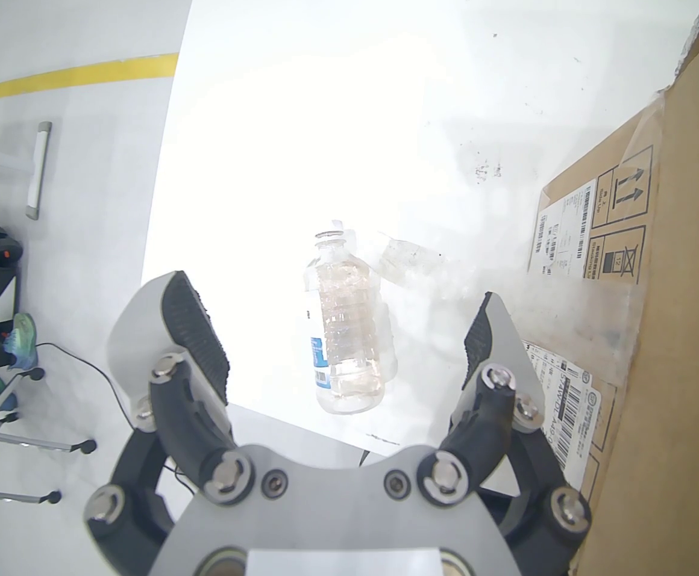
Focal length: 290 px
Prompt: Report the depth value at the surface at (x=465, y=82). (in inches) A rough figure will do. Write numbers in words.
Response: eleven inches

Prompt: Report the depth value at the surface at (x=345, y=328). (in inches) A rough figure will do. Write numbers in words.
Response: ten inches

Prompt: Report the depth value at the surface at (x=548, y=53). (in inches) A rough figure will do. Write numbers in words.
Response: ten inches

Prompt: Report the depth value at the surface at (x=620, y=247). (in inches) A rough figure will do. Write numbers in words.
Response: five inches

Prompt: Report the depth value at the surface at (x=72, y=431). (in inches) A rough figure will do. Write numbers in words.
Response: forty-seven inches

